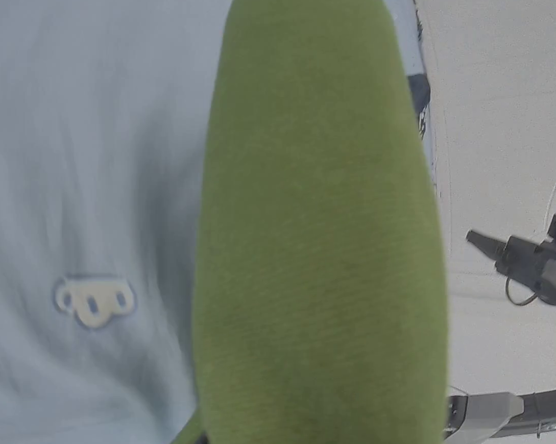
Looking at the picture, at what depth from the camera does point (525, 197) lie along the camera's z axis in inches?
22.55

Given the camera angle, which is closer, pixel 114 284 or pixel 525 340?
pixel 114 284

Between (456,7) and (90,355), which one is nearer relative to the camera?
(90,355)

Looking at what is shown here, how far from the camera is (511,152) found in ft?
1.945

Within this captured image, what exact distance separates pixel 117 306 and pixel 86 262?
0.036m

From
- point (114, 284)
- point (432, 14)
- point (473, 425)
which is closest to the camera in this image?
point (114, 284)

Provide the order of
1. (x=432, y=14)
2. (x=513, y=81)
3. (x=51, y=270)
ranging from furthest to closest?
1. (x=432, y=14)
2. (x=513, y=81)
3. (x=51, y=270)

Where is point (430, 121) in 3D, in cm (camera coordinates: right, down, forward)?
(49.3, -33.0, 75.2)

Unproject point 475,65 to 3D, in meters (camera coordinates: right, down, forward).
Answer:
(0.623, -0.503, 0.634)

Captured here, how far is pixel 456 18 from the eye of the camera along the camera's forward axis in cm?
64.7

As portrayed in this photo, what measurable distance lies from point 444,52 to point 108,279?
3.477ft

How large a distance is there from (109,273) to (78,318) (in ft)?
0.114

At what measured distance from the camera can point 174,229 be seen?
0.187m

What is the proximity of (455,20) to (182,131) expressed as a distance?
3.370ft

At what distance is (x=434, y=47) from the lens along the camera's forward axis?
724 mm

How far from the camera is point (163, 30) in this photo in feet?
0.560

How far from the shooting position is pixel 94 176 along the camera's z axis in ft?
0.481

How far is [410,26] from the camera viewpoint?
645 millimetres

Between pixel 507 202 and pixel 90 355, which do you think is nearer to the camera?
pixel 90 355

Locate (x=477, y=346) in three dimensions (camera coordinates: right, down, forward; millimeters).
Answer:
(638, 405, 671)

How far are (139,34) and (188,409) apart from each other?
0.295 m

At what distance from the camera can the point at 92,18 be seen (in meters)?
0.132

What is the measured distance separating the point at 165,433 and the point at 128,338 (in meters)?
0.091
